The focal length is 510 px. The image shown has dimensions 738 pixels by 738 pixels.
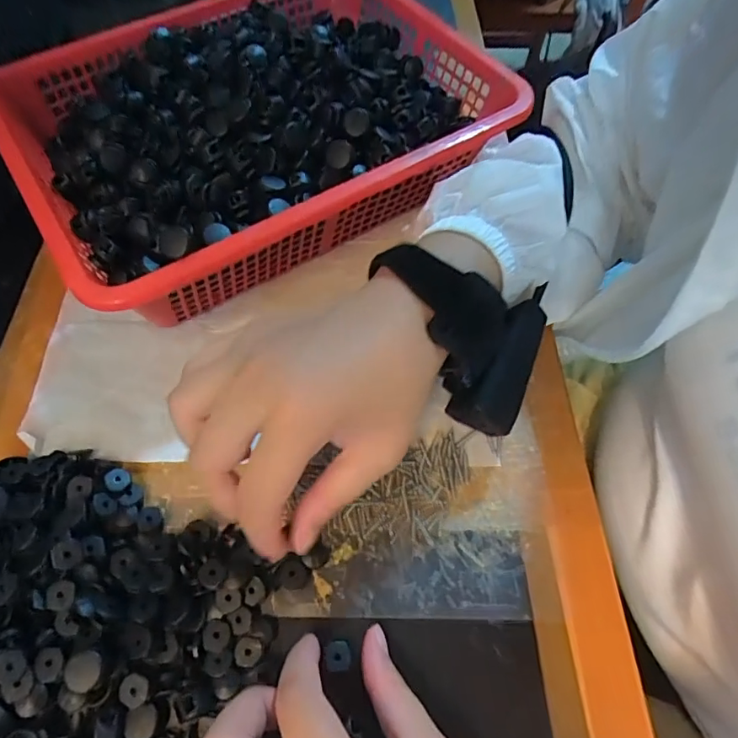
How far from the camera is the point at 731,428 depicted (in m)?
0.194

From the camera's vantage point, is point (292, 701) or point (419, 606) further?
point (419, 606)

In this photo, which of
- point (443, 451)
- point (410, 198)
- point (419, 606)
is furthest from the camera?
point (410, 198)

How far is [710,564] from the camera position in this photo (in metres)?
0.229

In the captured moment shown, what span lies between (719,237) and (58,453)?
311 mm

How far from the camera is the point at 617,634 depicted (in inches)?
10.00

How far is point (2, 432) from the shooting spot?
272mm

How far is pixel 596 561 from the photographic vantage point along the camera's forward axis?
0.266 meters

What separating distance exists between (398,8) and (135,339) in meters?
0.310

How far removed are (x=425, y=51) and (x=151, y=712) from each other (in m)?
0.443

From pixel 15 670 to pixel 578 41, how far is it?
1.379 meters

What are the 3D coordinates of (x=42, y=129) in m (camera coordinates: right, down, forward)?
(-0.225, -0.164, 0.341)

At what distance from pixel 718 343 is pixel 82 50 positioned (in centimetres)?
41.3

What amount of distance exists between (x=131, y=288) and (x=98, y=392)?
0.087 metres

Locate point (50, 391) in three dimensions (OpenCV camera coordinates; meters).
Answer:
(-0.192, 0.014, 0.291)

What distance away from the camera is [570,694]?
0.239 metres

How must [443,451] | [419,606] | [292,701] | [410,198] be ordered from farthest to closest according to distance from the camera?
[410,198] > [443,451] > [419,606] > [292,701]

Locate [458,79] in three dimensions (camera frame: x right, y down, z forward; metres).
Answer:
(0.061, -0.201, 0.376)

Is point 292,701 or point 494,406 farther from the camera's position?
point 494,406

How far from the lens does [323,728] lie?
17.0 cm

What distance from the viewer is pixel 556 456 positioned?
0.296 metres

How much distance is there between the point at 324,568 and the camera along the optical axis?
254 millimetres

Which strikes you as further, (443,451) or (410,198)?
(410,198)
